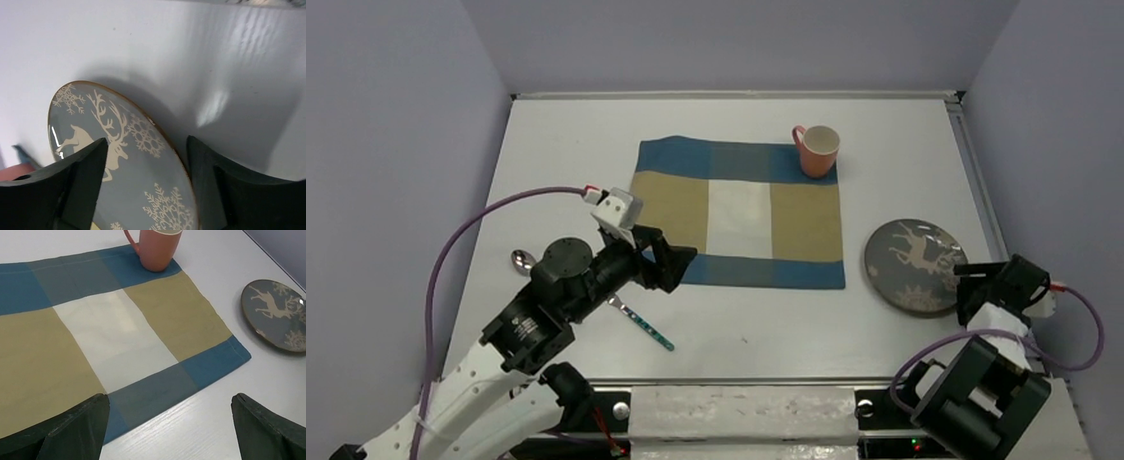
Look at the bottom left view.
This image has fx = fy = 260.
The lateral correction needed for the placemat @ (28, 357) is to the left.
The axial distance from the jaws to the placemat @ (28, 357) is 6.9 in.
